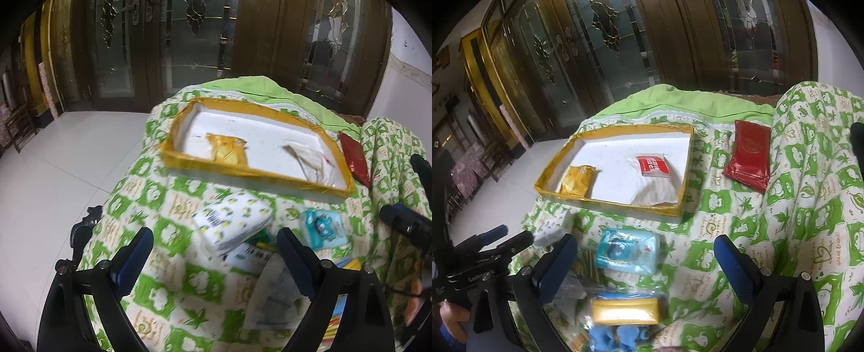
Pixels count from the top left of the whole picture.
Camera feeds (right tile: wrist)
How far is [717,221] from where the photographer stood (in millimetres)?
202

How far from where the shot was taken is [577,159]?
381 mm

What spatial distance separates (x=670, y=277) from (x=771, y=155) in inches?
9.66

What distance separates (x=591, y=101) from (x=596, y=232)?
1.380m

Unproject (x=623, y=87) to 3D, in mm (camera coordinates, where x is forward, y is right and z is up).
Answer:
(1061, -162, 734)

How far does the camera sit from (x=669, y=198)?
0.216 meters

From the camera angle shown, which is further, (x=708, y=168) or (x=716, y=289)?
(x=708, y=168)

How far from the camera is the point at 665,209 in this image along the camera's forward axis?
0.191 metres

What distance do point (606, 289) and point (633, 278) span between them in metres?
0.039

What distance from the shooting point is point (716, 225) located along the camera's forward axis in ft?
0.653

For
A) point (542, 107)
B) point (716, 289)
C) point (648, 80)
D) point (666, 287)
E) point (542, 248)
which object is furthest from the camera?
point (542, 107)

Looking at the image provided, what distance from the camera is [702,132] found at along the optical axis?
0.313 meters

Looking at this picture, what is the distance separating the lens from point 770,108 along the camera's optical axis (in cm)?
27.6

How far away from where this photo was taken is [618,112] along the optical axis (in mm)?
418

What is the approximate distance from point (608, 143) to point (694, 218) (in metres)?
0.272

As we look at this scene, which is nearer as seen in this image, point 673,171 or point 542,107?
point 673,171

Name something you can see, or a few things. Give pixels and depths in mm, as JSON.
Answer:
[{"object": "red label", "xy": [653, 169], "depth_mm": 230}, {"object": "red foil packet", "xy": [749, 154], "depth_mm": 230}, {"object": "yellow-and-blue pack", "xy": [626, 310], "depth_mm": 143}, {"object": "blue cartoon tissue pack", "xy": [626, 253], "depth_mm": 189}, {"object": "yellow packet", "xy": [576, 180], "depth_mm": 289}]

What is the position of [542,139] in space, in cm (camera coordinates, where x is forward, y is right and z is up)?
(211.9, -157.6, 71.4)
